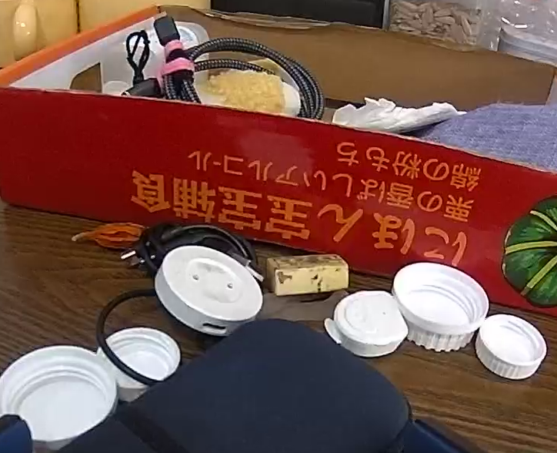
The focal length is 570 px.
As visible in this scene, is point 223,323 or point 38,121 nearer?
point 223,323

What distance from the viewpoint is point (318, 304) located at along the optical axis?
0.237 metres

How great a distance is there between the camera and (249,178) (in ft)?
0.814

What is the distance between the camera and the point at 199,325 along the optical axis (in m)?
0.199

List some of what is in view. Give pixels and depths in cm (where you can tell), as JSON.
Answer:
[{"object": "pink tie", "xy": [177, 67]}, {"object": "navy zip case", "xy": [220, 440], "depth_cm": 14.5}, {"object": "red cardboard box", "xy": [295, 184], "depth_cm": 24.4}, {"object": "small yellowish block", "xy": [308, 274], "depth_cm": 23.5}, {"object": "black cord", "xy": [159, 246]}, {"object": "purple cloth", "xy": [512, 135], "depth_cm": 28.1}]

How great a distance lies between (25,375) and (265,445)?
0.291 ft

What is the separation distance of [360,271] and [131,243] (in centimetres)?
10.6

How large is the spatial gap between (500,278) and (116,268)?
0.174 m

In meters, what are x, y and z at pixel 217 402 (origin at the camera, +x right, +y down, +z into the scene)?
(-0.017, 0.050, 0.156)

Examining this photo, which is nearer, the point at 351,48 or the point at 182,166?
the point at 182,166

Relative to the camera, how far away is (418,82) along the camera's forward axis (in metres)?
0.432

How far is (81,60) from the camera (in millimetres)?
347

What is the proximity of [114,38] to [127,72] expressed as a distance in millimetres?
56

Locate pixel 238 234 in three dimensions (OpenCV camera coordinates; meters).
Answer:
(-0.019, 0.004, 0.266)

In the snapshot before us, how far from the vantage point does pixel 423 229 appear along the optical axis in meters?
0.241

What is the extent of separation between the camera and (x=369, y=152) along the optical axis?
229 millimetres

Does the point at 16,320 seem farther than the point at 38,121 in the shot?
No

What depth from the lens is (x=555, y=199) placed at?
8.57 inches
